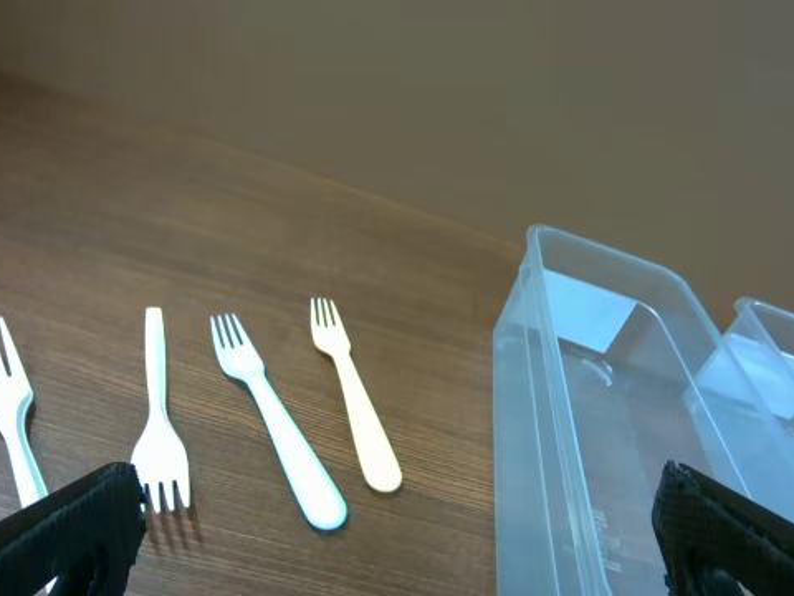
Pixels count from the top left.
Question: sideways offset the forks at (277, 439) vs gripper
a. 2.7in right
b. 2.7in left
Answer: b

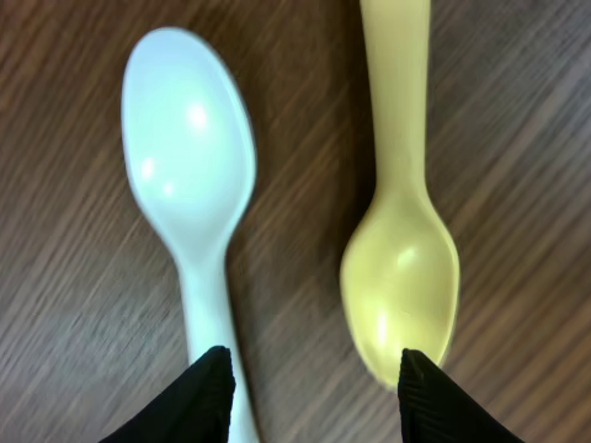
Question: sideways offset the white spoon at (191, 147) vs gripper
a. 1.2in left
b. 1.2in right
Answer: a

